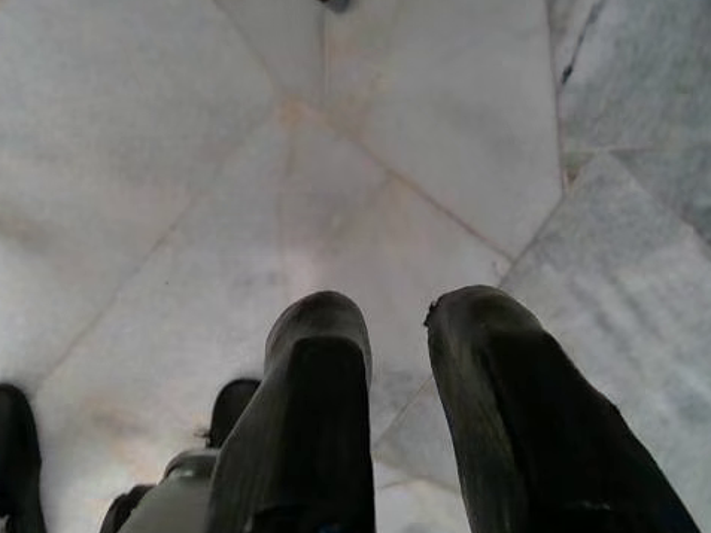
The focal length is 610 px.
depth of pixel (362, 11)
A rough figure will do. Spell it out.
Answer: sixty-six centimetres
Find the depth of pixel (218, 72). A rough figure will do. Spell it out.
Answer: sixty-four centimetres
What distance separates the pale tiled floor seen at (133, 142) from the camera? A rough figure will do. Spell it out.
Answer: sixty-three centimetres
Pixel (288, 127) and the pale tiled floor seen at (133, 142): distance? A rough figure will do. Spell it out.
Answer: seventeen centimetres
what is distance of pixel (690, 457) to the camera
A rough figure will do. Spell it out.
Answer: sixty-eight centimetres
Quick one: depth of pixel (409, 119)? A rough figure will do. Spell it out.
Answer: sixty-six centimetres
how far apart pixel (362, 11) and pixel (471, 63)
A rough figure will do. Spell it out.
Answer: thirteen centimetres
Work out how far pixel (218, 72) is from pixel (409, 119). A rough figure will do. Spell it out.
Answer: twenty-one centimetres
